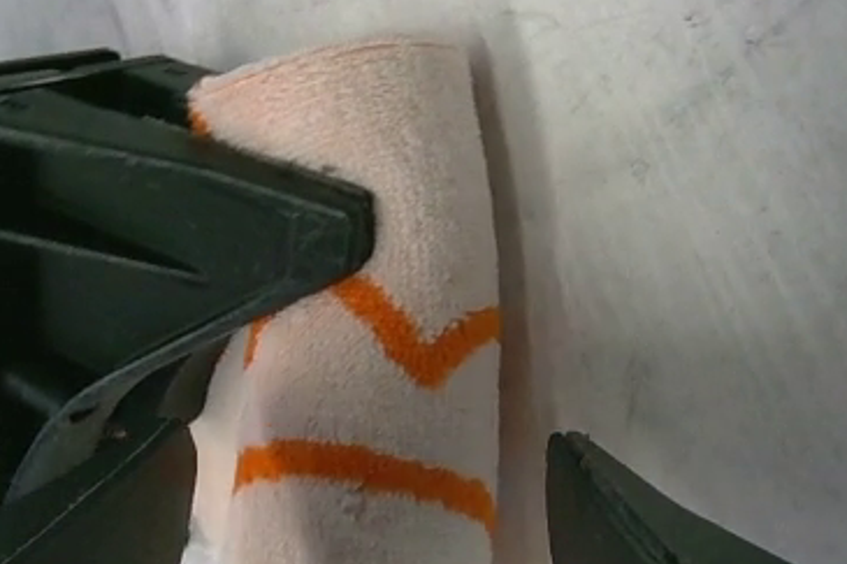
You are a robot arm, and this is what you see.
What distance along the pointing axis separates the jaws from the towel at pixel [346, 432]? About 0.7 centimeters.
